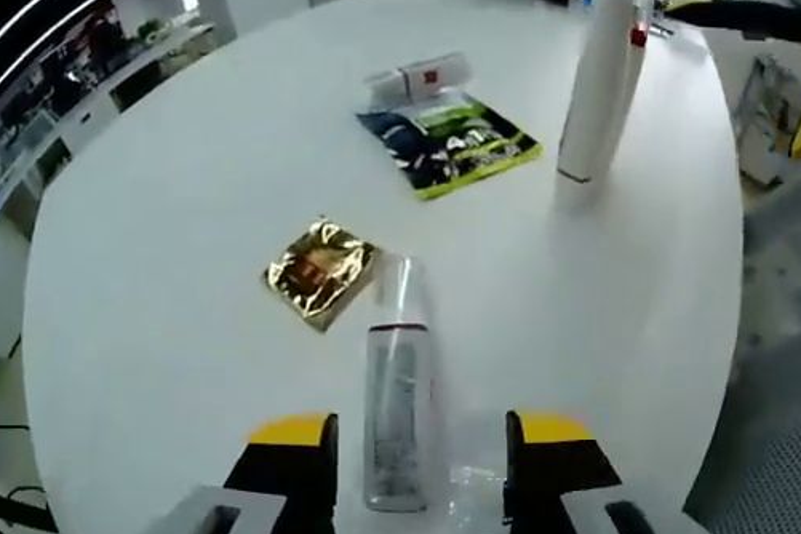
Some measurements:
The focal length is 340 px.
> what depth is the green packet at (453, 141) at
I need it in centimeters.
26.8
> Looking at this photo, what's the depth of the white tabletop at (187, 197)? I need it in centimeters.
27.7
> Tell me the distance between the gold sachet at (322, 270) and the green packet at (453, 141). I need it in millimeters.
153
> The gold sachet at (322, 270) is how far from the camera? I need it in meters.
0.209
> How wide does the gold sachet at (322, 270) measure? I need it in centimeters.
6.0
